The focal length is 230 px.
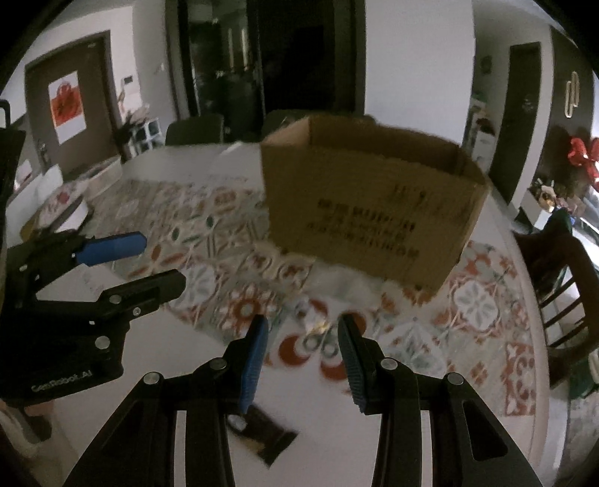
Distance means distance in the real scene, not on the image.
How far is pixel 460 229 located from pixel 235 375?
0.214m

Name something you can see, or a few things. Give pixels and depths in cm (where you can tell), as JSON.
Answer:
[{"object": "wooden chair", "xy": [562, 285]}, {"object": "dark flat snack packet", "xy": [266, 438], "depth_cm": 14.5}]

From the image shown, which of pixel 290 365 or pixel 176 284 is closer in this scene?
pixel 176 284

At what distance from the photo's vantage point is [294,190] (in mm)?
236

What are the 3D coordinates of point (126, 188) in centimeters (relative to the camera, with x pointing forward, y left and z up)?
(55.2, 56.3, 22.2)

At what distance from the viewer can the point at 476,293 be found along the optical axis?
9.62 inches

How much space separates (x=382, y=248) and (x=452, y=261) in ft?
0.263

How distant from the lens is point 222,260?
306 mm

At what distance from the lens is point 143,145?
1569 millimetres

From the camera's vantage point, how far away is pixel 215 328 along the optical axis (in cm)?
23.1

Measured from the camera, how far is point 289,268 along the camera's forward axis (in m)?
0.291

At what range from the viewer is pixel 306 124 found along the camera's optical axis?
0.976 feet

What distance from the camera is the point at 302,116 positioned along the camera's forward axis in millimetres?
623

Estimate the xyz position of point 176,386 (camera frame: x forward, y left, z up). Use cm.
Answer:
(6.5, 4.6, -4.6)

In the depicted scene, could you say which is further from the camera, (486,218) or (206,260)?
(486,218)

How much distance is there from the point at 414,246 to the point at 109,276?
1.476ft

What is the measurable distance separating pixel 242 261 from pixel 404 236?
0.675 feet

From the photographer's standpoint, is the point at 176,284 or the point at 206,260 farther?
the point at 206,260
